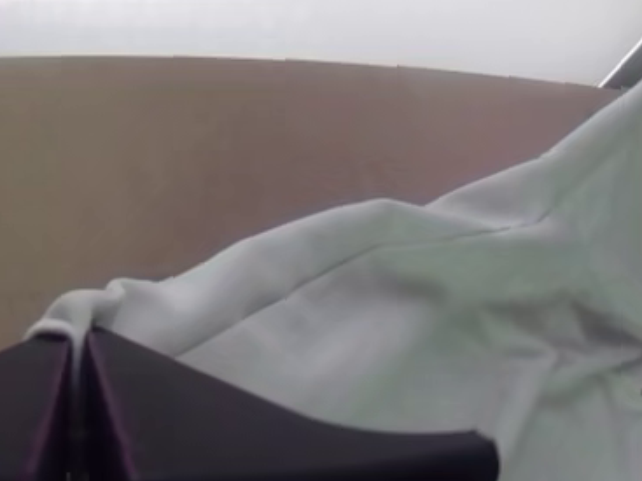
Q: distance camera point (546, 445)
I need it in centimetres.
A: 31.0
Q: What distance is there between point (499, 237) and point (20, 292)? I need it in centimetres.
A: 23.5
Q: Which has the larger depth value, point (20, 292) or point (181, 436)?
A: point (20, 292)
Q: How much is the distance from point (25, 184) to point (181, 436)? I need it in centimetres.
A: 23.8
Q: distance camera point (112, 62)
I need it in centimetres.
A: 31.4
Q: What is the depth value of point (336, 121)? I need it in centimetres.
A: 37.8
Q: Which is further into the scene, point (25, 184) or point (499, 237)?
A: point (499, 237)
